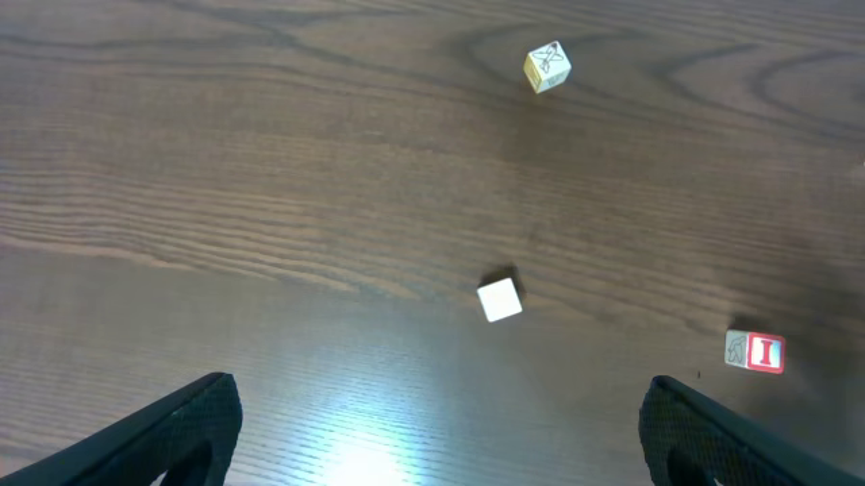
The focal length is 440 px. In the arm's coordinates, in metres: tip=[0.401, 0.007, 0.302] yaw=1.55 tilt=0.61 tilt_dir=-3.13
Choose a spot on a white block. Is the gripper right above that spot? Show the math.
White block: pixel (500, 300)
Where the gripper would land: (441, 332)
Gap right in the image ≈ 0.050 m
Gap up in the image ≈ 0.029 m
Image right, in the arm's axes = (cos(yaw), sin(yaw)) = (cos(1.55), sin(1.55)) = (0.021, 1.000)
Image up, in the arm's axes = (-sin(yaw), cos(yaw)) = (-1.000, 0.021)
Move = gap right × image right + gap up × image up = 0.050 × (0.021, 1.000) + 0.029 × (-1.000, 0.021) = (-0.028, 0.051) m
New position = tip + move = (0.401, 0.007) + (-0.028, 0.051) = (0.373, 0.058) m
Length of the move = √((-0.028)² + 0.051²) = 0.058 m
Lined up (within 0.02 m)? 0.058 ≥ 0.02, so no
